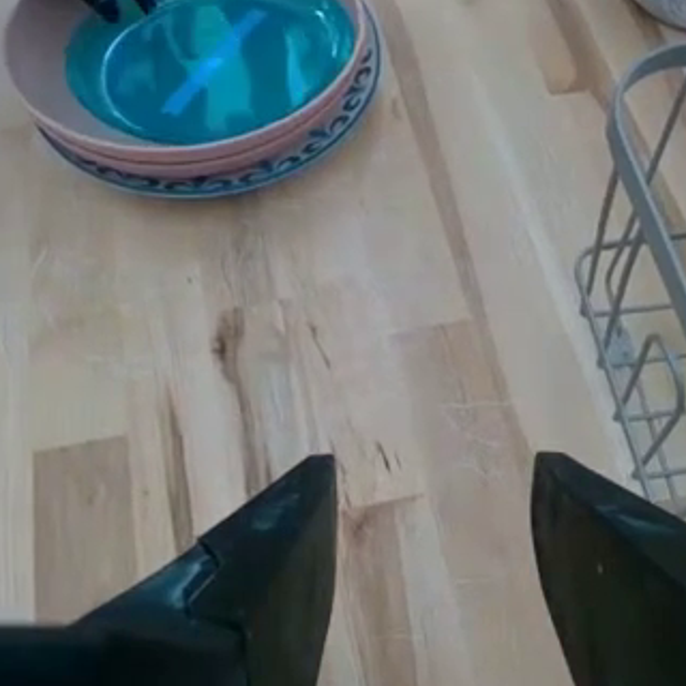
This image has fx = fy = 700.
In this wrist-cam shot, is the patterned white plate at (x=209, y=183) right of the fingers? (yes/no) No
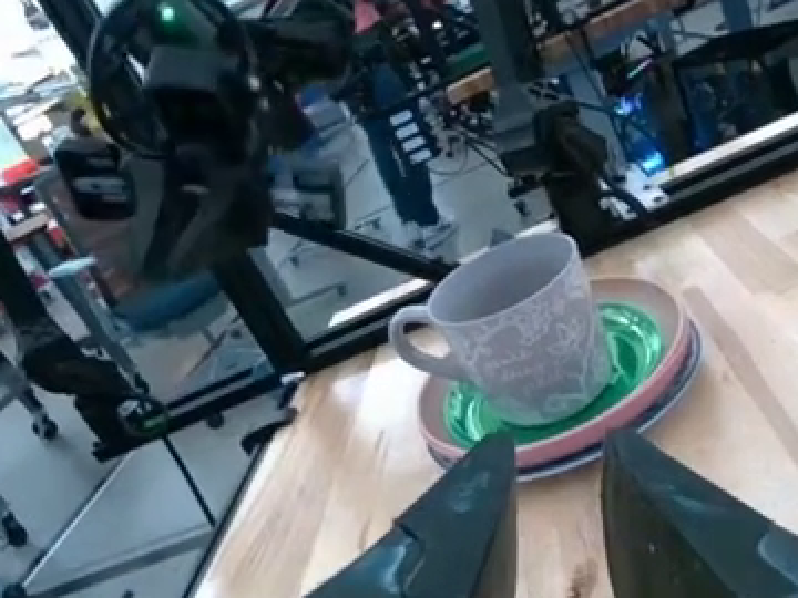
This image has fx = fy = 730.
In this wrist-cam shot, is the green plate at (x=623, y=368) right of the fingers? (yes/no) Yes
